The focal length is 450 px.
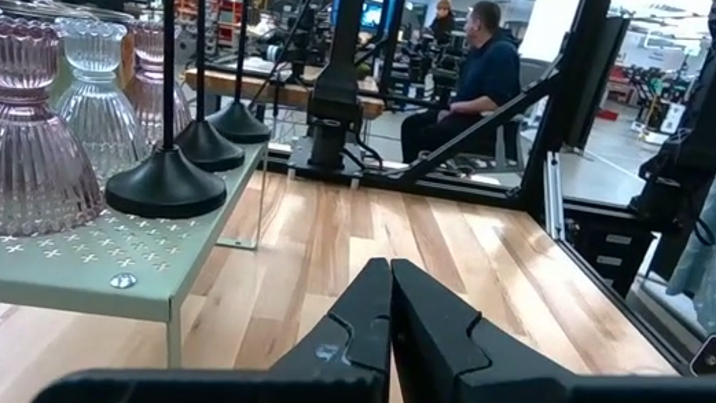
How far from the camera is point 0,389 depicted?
0.922ft

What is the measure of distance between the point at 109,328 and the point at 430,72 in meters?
2.29

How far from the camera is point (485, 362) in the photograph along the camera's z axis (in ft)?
0.20

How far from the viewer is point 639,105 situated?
146.74 inches

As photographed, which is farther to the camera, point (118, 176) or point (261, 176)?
point (261, 176)

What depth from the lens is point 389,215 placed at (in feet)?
2.25

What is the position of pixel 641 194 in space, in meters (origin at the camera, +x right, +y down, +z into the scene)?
(0.507, -0.012, 0.805)

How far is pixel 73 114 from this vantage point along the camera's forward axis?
10.96 inches

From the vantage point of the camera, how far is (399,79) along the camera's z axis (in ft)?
8.20

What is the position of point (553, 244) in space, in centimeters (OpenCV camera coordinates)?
(29.9, 6.5, 68.8)

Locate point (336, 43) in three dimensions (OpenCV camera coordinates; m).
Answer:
(-0.035, -0.250, 0.709)

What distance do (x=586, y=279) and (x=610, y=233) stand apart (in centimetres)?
26.7

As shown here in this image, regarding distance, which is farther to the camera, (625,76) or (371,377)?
(625,76)

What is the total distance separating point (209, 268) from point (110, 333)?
0.414ft

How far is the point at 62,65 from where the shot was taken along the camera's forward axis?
274 millimetres

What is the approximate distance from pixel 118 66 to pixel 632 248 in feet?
2.79

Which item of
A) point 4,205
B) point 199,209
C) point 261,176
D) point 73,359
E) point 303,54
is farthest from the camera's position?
point 303,54

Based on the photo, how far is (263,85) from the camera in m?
1.73

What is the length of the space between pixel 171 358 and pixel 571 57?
2.363 feet

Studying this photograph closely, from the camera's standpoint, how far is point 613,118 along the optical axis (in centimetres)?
381.3

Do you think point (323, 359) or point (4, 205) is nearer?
point (323, 359)

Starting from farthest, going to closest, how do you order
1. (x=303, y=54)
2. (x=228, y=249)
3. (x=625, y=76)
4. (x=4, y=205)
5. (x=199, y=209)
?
(x=625, y=76), (x=303, y=54), (x=228, y=249), (x=199, y=209), (x=4, y=205)

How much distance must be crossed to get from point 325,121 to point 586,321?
0.50 metres
